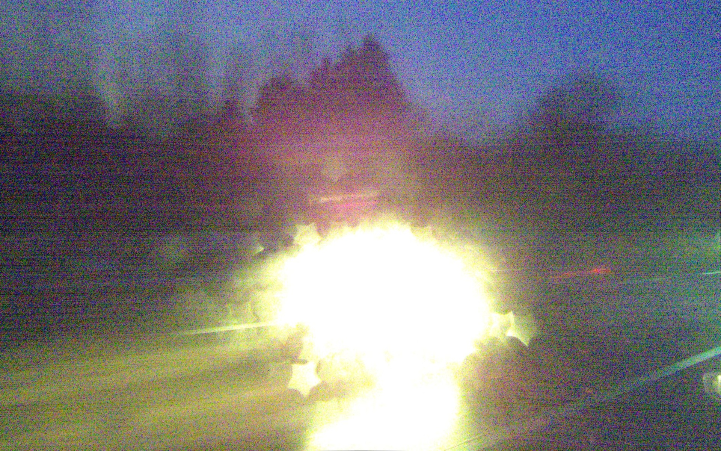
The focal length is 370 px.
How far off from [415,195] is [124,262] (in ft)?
43.1

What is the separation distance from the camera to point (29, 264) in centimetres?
995

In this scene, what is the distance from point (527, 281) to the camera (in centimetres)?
511

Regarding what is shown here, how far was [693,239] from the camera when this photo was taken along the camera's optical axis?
104 feet

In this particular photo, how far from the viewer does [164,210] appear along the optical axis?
13.5 metres

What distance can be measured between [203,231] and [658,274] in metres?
15.9

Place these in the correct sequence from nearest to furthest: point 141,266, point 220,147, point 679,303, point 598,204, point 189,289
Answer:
point 679,303, point 189,289, point 141,266, point 220,147, point 598,204

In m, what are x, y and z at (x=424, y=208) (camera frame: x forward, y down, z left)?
(19.85, -1.00, -3.29)

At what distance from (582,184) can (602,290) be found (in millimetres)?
24857

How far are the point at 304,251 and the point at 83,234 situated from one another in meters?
6.93

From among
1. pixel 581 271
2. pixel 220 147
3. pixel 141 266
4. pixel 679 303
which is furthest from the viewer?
pixel 220 147

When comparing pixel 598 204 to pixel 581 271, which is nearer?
pixel 581 271

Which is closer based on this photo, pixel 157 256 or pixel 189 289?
pixel 189 289

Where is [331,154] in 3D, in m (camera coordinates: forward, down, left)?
(20.98, -4.04, 1.80)

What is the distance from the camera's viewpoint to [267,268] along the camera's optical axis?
12353 mm

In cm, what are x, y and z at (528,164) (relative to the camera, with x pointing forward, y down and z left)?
(2202, -366, -986)

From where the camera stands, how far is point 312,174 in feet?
64.9

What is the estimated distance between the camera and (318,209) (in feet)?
54.5

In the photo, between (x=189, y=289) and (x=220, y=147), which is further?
(x=220, y=147)

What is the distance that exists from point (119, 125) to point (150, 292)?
12808 millimetres

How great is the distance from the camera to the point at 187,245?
40.6ft

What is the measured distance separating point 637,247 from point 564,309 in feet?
85.8

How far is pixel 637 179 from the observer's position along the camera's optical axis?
29114 millimetres
